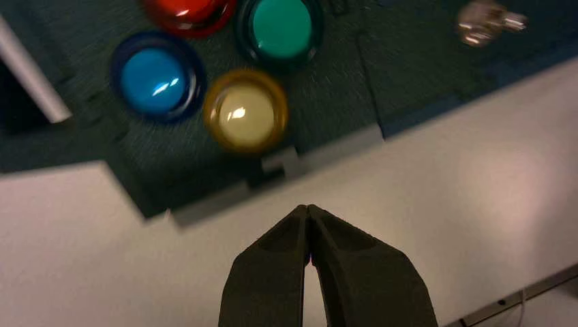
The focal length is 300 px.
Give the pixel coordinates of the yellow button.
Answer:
(247, 115)

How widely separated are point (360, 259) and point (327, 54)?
160mm

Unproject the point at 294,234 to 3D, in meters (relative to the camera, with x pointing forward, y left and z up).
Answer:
(0.104, -0.002, -0.024)

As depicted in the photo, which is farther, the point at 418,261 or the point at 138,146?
the point at 418,261

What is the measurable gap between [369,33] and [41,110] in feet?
0.744

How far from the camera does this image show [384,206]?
25.6 cm

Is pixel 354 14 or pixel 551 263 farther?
pixel 551 263

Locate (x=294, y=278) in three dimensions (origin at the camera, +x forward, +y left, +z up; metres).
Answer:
(0.074, -0.001, -0.029)

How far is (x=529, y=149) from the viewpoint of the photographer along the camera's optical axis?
0.844ft

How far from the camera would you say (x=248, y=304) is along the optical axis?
0.225ft

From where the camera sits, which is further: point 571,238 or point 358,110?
point 571,238

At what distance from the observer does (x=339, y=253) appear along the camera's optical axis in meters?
0.091

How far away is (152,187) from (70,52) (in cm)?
10.2

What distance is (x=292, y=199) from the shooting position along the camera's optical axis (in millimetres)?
241

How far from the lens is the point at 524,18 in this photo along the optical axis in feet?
0.713

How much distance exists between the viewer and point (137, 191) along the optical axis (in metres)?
0.221

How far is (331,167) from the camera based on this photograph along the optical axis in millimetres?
236

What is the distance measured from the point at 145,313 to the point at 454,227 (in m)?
0.292
